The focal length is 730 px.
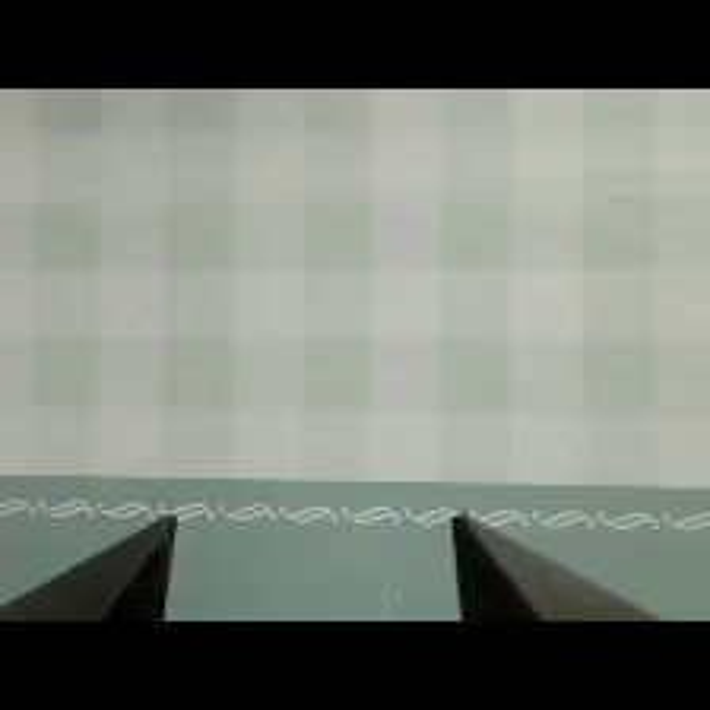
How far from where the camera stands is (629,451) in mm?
403

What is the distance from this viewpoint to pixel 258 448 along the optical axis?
1.371ft

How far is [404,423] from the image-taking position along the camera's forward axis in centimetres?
41.3

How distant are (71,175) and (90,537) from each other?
214 millimetres

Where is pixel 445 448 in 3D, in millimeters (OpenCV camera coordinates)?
(77, 31, 410)

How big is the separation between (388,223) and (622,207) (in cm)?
13.2

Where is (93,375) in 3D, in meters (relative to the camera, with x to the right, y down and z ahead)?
(-0.126, -0.011, 0.427)

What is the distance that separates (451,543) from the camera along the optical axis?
0.405 m

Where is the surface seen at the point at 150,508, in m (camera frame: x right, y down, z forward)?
(-0.091, 0.066, 0.420)

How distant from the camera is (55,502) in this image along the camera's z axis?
0.425m

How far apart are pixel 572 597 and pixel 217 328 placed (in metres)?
0.311

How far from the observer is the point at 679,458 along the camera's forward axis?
1.315 ft

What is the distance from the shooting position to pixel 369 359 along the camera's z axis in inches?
16.39

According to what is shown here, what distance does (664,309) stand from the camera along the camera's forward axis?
16.05 inches

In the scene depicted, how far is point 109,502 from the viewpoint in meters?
0.423

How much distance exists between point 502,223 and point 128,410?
0.242 m

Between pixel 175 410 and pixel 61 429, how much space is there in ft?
0.225

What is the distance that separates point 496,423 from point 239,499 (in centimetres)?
15.2
